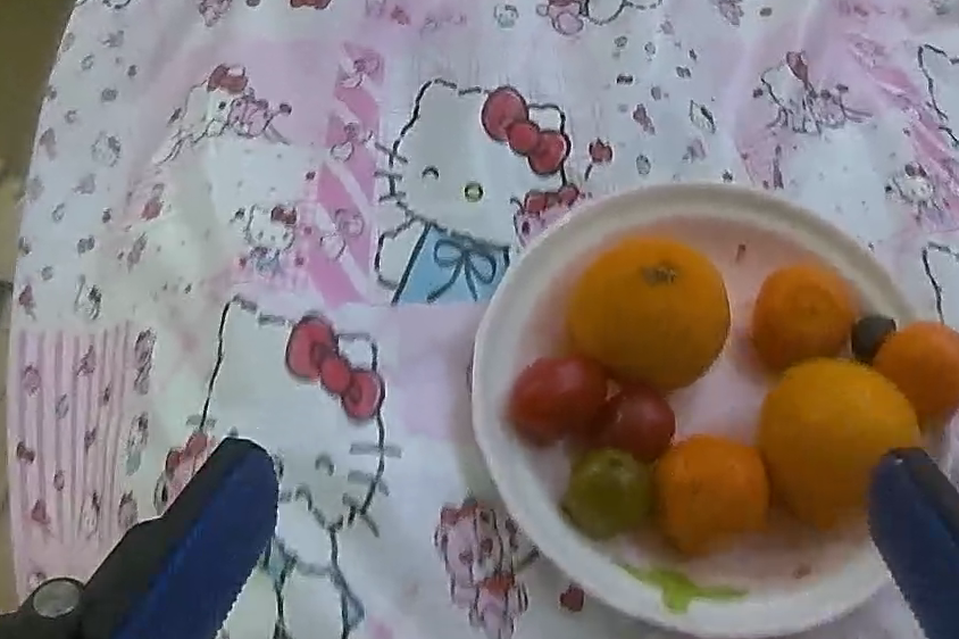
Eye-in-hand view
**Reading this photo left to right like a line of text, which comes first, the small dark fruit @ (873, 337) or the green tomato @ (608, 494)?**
the green tomato

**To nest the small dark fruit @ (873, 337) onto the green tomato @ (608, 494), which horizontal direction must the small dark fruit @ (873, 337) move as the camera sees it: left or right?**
left

